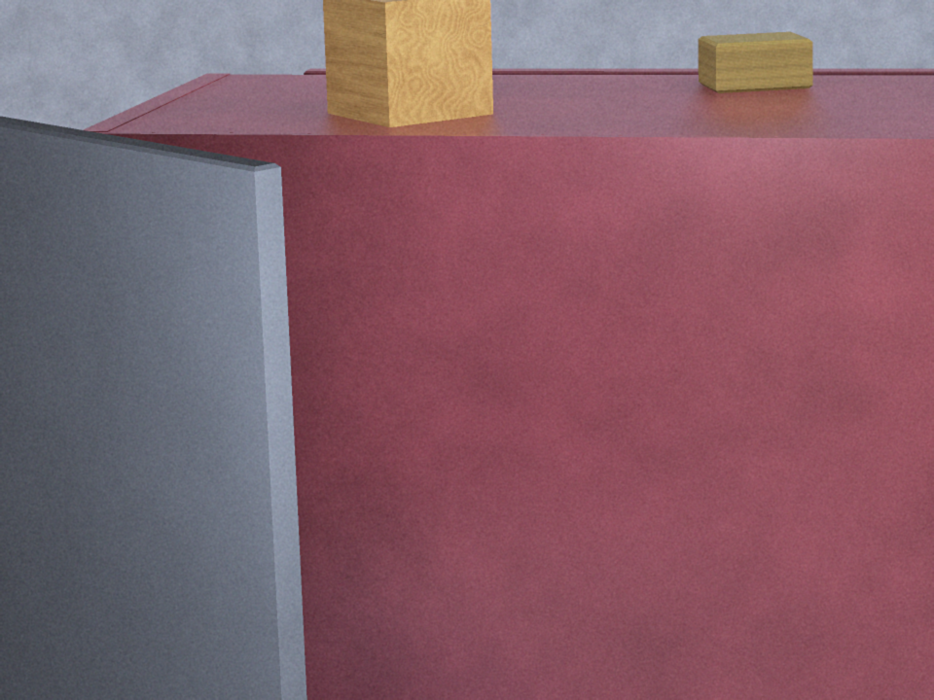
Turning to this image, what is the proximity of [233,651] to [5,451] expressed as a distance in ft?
0.348

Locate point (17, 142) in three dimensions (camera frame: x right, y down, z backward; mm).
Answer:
(-119, -55, -621)

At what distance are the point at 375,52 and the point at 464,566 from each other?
0.745 feet

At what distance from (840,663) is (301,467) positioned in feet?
0.817

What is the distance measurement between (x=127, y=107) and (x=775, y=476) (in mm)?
2846

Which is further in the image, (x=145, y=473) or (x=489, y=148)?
(x=489, y=148)

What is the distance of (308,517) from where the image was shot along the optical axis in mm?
1037

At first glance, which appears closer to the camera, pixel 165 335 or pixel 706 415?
pixel 165 335

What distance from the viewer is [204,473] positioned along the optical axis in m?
0.588

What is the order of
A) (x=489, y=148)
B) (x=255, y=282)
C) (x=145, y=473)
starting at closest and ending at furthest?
1. (x=255, y=282)
2. (x=145, y=473)
3. (x=489, y=148)

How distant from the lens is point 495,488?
1016 millimetres

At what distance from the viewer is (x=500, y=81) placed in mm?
1132

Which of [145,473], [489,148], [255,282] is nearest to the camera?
[255,282]

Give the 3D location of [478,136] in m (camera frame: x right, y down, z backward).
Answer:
(0.005, -0.089, -0.977)

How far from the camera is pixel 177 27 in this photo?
369.2 centimetres

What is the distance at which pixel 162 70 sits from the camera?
12.164 feet

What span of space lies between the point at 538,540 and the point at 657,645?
0.069 m

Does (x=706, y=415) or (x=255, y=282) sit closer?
(x=255, y=282)

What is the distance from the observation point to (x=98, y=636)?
0.640 metres

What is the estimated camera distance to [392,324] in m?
1.006

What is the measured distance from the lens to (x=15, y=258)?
0.633m

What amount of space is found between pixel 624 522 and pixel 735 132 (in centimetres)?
17.4

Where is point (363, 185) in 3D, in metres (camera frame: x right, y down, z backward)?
(-0.044, -0.070, -0.993)
